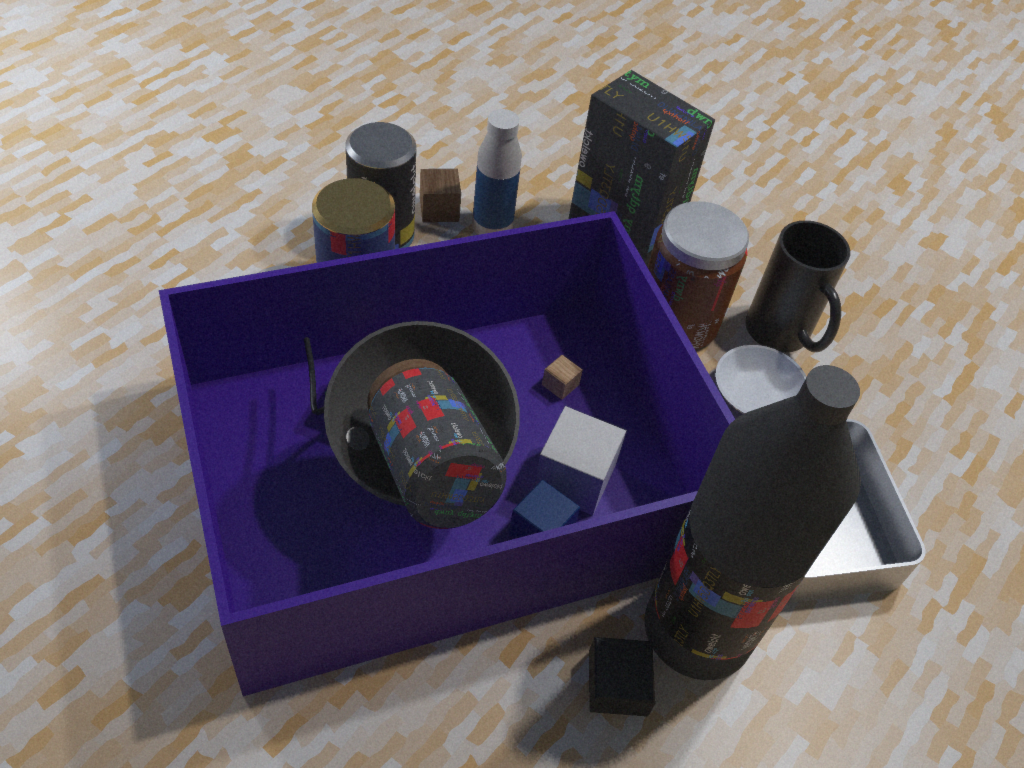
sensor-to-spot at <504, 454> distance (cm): 77.6
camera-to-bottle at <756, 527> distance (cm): 60.5
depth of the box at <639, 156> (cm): 94.2
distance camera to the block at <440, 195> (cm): 103.1
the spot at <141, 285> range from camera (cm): 96.7
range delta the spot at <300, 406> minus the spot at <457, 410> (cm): 17.6
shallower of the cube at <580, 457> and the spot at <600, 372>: cube at <580, 457>
